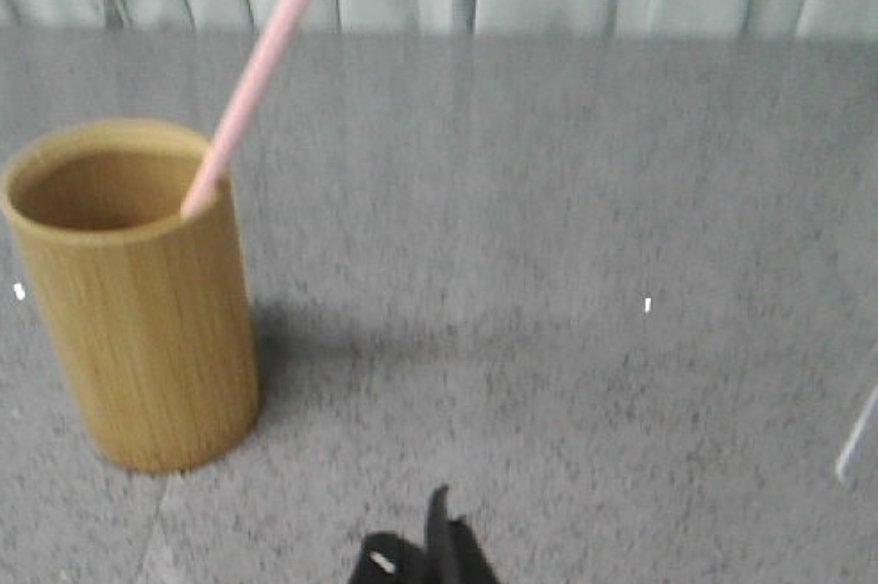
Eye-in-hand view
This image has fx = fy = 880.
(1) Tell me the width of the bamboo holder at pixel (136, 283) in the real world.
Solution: About 7.7 centimeters, judging by the image.
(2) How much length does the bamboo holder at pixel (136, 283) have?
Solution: around 14.7 centimeters
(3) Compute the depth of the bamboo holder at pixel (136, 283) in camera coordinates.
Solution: I'd estimate 31.3 centimeters.
